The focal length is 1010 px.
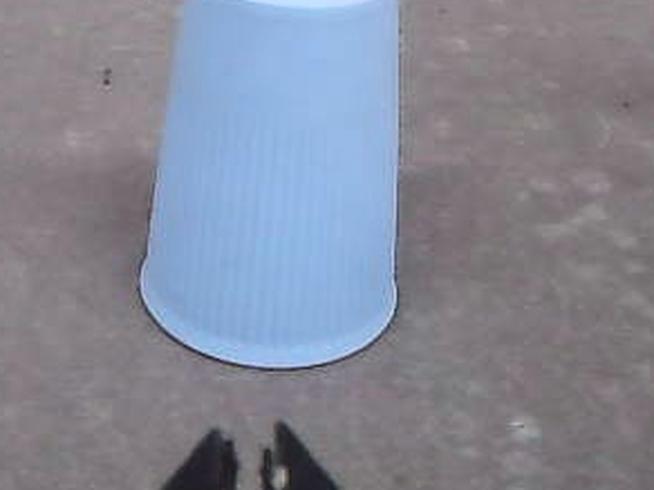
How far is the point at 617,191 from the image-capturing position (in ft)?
1.333

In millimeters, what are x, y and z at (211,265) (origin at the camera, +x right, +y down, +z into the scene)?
(-33, 6, 290)

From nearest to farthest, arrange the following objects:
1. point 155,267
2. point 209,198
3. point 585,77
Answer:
point 209,198 < point 155,267 < point 585,77

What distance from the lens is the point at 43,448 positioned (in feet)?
0.875

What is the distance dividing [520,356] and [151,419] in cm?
11.5

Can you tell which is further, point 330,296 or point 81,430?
point 330,296

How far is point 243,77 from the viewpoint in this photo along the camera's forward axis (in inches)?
10.23

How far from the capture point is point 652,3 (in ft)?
1.911

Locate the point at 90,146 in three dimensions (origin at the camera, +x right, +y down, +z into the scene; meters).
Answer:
(-0.094, -0.039, 0.398)

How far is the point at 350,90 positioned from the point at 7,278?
0.136 m

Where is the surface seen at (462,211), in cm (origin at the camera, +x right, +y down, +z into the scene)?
(5.0, -1.3, 38.5)

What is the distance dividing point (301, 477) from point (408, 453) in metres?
0.173

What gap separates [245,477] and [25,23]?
1.019ft

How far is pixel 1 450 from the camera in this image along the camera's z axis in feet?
0.869

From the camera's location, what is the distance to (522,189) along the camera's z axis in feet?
1.318

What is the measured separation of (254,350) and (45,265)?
83mm

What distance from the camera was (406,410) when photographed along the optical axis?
0.294 metres

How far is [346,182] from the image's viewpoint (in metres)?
0.278

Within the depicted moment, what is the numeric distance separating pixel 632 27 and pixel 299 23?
349 millimetres

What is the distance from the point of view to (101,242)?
347mm

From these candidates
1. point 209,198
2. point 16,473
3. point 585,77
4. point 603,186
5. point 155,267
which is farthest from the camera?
point 585,77

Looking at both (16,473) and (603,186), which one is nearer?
(16,473)

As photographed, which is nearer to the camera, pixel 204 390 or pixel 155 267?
pixel 204 390
